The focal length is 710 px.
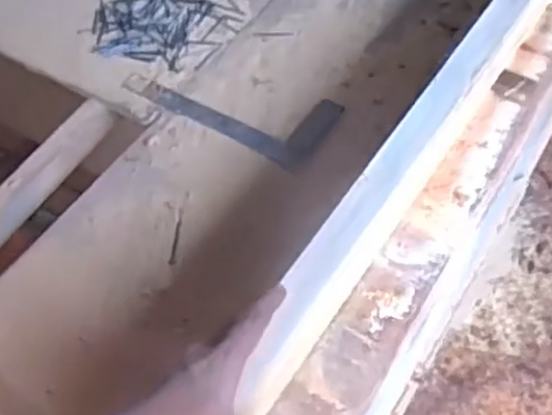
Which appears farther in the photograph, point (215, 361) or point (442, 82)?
point (442, 82)

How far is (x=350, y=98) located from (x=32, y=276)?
0.407 m

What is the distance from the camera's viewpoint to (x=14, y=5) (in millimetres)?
966

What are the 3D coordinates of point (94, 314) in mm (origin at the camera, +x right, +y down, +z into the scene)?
(-173, 101, 676)

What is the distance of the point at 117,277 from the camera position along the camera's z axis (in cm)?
69.7

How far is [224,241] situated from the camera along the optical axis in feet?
2.374

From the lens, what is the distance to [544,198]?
1.777 m

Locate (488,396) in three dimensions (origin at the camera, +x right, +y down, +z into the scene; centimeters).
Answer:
(42.0, 37.5, 149.7)

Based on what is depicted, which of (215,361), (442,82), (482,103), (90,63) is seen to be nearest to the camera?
(215,361)

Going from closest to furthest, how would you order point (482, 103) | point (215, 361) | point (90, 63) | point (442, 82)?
point (215, 361)
point (442, 82)
point (482, 103)
point (90, 63)

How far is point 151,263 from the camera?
27.88 inches

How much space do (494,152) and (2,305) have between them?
51.5 cm

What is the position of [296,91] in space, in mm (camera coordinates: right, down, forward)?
(24, -139, 845)

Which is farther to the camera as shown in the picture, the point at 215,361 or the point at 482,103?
the point at 482,103

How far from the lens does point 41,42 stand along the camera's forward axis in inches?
36.24

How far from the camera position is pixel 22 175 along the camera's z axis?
2.605 ft

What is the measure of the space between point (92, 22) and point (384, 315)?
0.580 m

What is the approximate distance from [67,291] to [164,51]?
0.362 metres

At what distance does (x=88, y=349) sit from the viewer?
654 mm

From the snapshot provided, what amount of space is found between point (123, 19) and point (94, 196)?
0.307 meters

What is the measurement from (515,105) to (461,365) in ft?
2.866

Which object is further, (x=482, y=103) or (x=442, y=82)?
(x=482, y=103)

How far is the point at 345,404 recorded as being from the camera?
595 mm
